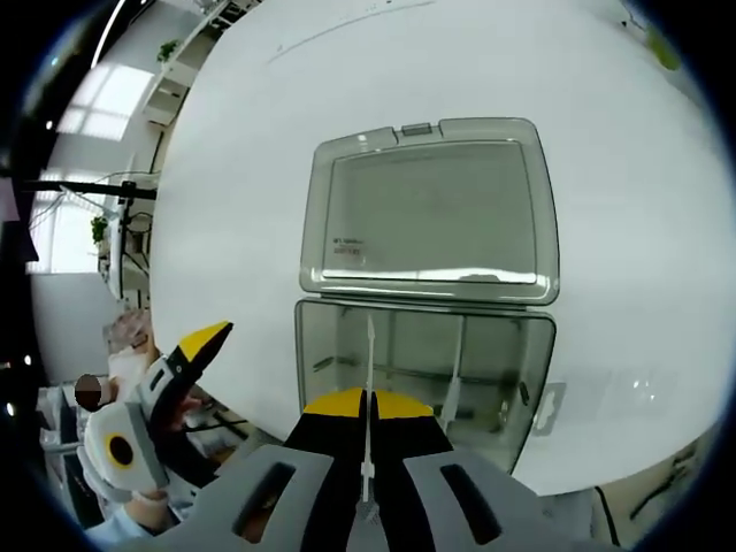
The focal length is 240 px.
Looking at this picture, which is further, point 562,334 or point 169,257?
point 169,257

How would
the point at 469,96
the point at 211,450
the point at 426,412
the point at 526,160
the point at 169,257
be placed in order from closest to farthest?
the point at 426,412 → the point at 526,160 → the point at 469,96 → the point at 169,257 → the point at 211,450

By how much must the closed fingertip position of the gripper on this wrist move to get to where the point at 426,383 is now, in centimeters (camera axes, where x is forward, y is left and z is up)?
(4.4, -3.9, -1.5)

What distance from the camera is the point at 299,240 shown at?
0.217 m

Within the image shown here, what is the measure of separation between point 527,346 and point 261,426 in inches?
12.48

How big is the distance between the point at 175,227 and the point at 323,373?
16.97 inches

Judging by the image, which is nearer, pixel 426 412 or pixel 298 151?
pixel 426 412

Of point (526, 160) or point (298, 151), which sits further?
point (298, 151)

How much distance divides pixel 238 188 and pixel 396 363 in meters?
0.273

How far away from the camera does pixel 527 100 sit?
4.88 inches

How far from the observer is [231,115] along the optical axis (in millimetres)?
285

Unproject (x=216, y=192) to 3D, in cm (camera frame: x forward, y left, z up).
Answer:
(28.7, 22.0, 12.9)

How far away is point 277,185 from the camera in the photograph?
229mm

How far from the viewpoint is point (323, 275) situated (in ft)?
0.548

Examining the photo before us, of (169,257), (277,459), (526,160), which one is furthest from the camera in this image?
(169,257)

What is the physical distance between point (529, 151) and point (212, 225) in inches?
14.53

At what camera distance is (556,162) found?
0.402ft

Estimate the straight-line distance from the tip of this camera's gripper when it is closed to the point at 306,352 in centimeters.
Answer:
6.4

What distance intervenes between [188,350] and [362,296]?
5.49 inches

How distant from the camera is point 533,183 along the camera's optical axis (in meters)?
0.112

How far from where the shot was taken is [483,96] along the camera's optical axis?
140 mm

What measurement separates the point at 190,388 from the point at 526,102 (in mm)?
366

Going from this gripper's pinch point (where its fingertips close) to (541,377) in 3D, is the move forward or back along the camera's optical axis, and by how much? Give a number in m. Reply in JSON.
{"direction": "back", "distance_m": 0.026}

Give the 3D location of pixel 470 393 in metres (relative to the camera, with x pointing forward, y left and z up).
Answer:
(0.154, -0.075, -0.083)

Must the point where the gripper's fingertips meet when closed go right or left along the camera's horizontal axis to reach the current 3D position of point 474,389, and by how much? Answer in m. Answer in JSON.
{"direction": "right", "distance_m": 0.073}

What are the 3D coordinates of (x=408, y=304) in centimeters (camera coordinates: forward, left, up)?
(13.6, -2.3, -1.3)

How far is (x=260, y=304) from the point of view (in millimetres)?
243
